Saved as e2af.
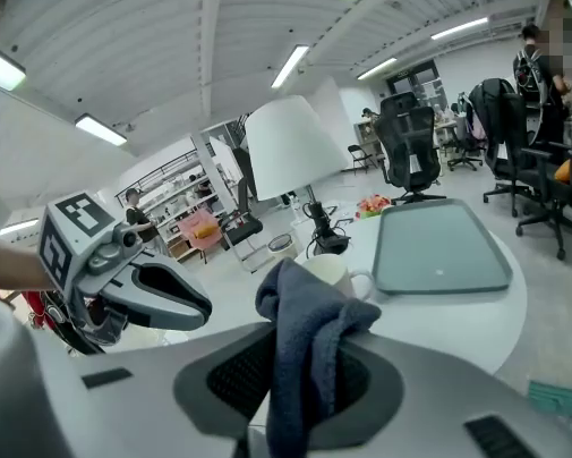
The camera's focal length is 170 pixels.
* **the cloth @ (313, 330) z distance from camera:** 0.07 m
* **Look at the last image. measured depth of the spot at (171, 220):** 3.35 m
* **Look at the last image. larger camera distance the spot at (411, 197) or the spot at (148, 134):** The spot at (148, 134)
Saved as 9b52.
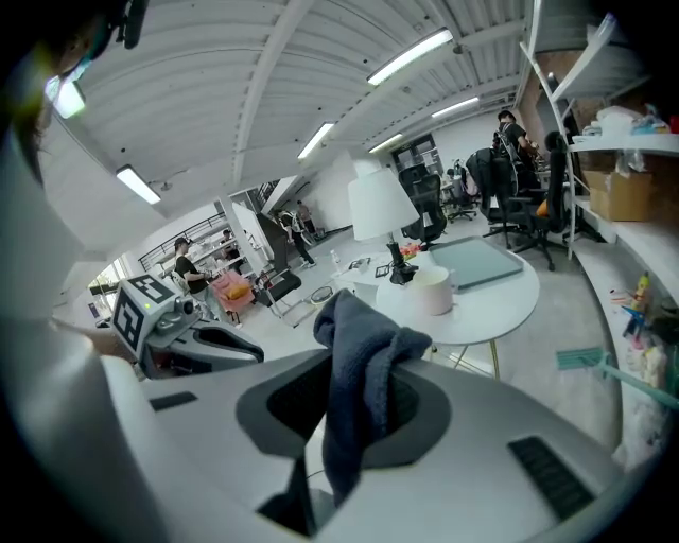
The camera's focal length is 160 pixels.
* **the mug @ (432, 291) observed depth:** 0.32 m
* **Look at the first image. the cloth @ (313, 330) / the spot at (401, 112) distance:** 1.62 m
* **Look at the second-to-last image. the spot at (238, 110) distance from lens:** 3.55 m
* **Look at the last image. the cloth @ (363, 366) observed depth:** 0.08 m
